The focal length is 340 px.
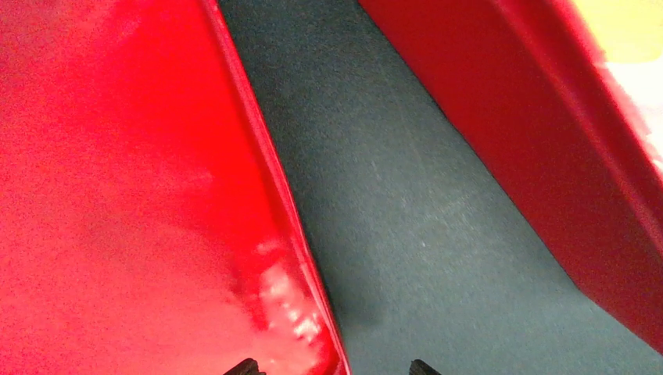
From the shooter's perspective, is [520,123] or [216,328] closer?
[520,123]

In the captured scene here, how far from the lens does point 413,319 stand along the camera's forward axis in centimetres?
12.5

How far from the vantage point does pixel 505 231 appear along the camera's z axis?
0.115 m

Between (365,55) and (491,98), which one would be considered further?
(365,55)

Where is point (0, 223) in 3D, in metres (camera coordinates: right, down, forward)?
(-0.100, 0.010, 0.101)

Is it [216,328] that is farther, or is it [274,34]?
[216,328]

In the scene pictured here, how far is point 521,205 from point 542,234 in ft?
0.047

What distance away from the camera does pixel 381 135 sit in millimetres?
102

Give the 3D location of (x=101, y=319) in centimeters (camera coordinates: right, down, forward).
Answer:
(-7.8, 4.3, 11.3)

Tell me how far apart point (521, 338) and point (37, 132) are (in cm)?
17.6

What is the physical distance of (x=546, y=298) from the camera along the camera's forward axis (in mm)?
125

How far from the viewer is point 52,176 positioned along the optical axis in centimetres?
9.8

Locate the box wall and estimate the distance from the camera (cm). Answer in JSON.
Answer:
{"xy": [532, 117], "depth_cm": 6.3}

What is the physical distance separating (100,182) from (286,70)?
6.4 centimetres

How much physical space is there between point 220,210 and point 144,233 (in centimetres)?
2.5

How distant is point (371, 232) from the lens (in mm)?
112

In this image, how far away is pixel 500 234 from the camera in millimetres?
115

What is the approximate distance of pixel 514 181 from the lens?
9.5 cm
